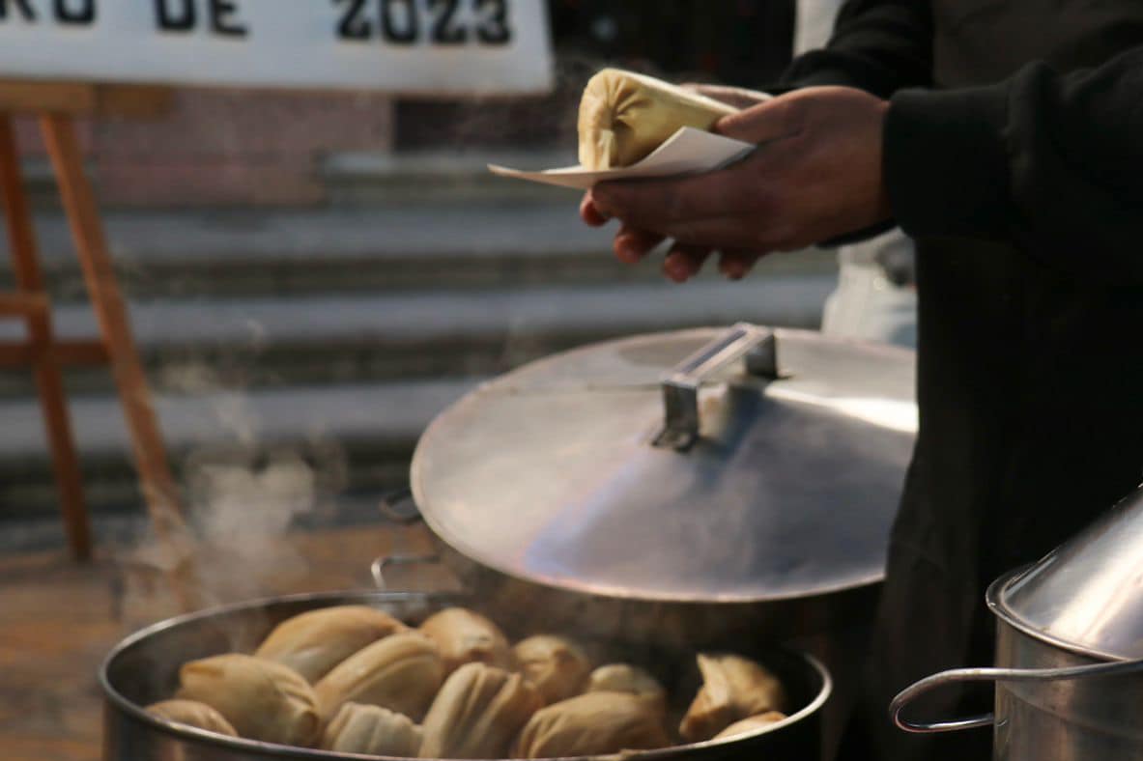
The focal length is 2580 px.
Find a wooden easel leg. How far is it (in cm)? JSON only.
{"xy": [115, 329], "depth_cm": 381.7}
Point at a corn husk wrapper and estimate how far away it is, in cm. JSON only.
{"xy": [638, 116], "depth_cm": 159.3}
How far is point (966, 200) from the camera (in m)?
1.56
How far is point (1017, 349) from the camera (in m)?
1.73
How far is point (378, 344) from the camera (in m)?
5.59
